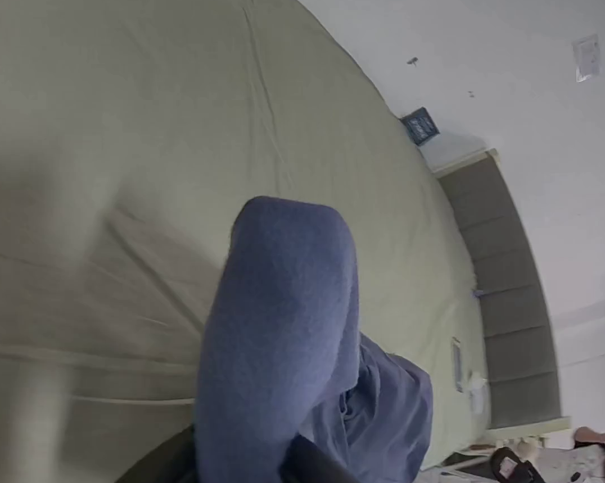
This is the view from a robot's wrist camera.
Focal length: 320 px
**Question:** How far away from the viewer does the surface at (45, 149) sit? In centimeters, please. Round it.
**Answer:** 14 cm or so.

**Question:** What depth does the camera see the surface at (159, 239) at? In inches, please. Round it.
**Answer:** About 7 in.

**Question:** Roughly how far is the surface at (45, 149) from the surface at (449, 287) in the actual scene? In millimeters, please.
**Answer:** Straight line: 915 mm.

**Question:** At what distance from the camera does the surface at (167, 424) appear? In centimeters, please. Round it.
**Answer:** 14 cm or so.

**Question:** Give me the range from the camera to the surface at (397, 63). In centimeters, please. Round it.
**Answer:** Around 107 cm.

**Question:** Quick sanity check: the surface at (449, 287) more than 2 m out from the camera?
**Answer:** No

